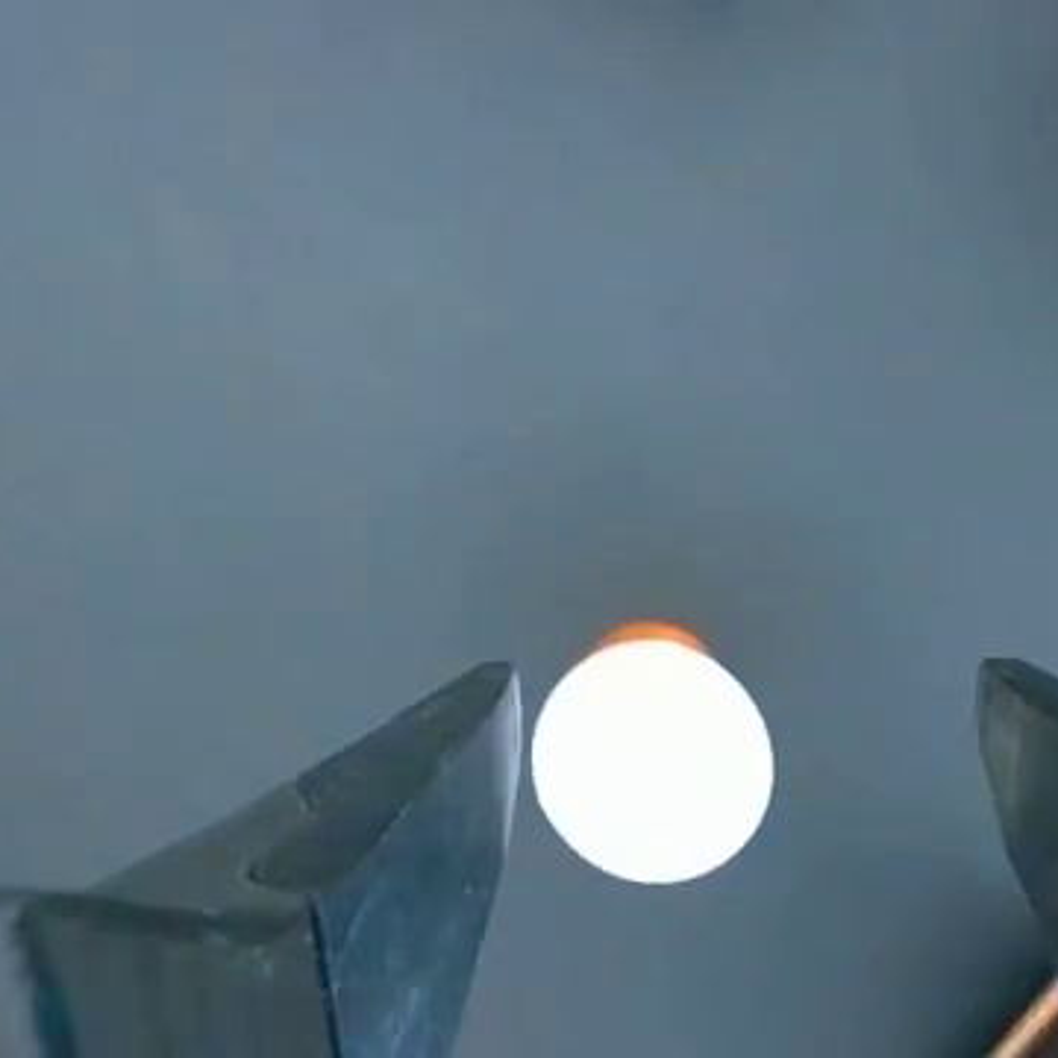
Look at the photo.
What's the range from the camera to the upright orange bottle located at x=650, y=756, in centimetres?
Roughly 18.7 centimetres from the viewpoint.
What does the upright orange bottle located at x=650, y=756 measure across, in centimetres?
Around 4.9 centimetres, I'd say.
